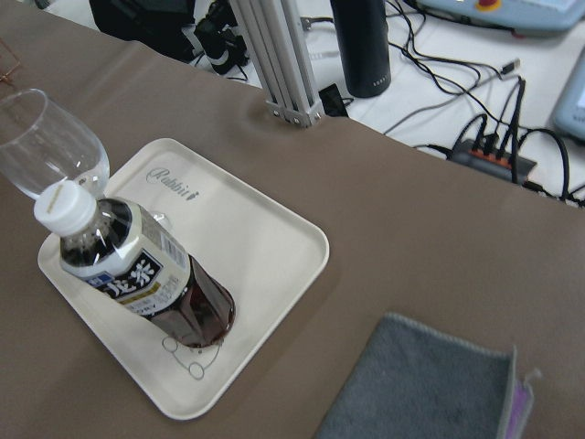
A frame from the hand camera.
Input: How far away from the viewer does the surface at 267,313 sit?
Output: 397 mm
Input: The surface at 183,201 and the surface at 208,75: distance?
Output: 187 mm
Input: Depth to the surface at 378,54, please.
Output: 587 mm
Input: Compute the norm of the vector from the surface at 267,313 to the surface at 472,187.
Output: 221 mm
